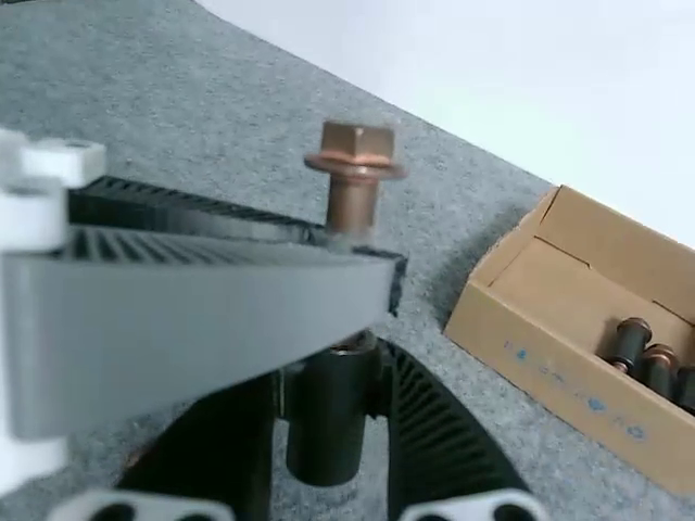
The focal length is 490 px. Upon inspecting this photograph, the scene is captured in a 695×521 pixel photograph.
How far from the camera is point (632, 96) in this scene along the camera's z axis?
0.390 m

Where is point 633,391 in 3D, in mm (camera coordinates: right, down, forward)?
(131, 63, 236)

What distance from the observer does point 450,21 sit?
449mm

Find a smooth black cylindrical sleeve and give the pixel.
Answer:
(324, 417)

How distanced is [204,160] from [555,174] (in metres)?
0.313

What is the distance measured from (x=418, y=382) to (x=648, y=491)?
0.210 m

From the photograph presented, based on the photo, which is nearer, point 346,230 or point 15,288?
point 15,288

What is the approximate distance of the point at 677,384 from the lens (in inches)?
11.32

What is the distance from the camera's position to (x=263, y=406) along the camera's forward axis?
10.3 centimetres

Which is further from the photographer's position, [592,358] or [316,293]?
[592,358]

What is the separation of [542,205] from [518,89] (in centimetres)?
14.6

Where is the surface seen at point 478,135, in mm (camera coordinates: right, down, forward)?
(117, -124, 486)

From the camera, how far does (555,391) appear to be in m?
0.264

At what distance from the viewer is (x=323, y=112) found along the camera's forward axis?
1.588ft

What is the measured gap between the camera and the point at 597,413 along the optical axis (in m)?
0.254

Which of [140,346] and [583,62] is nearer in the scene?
[140,346]

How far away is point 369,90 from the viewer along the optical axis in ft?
1.759
